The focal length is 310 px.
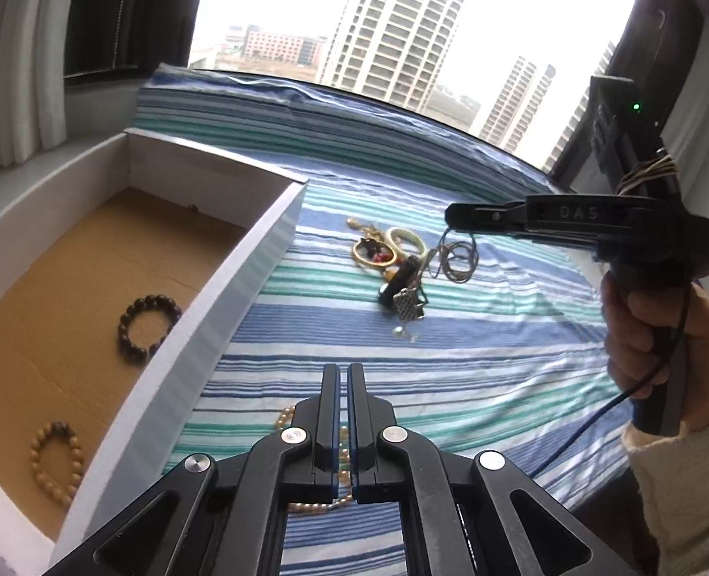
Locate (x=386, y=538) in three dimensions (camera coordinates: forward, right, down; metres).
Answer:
(0.210, 0.032, 0.222)

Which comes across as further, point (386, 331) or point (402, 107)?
point (402, 107)

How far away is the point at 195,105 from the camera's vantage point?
51.7 centimetres

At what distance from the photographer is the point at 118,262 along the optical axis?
0.302 meters

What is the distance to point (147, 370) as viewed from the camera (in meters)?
0.156

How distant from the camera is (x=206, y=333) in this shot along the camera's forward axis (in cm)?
21.4

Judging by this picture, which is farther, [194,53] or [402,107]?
[402,107]

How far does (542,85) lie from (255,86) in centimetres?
89.6

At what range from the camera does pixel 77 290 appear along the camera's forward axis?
0.836 ft

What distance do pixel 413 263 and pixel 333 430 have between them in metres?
0.314

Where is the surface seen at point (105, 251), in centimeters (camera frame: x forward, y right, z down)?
(30.4, -31.9, -5.0)

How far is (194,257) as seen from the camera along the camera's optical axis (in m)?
0.351

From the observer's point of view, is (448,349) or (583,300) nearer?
(448,349)

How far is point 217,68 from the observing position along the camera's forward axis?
0.601m

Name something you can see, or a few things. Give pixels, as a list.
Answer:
- tan bead bracelet (54, 464)
- white box (248, 272)
- gold bead necklace (313, 507)
- thin chain necklace (457, 260)
- dark bead bracelet (148, 328)

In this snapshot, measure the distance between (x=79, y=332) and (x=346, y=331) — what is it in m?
0.306

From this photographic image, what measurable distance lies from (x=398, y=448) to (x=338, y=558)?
21.6 centimetres

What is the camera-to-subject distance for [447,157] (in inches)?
28.52
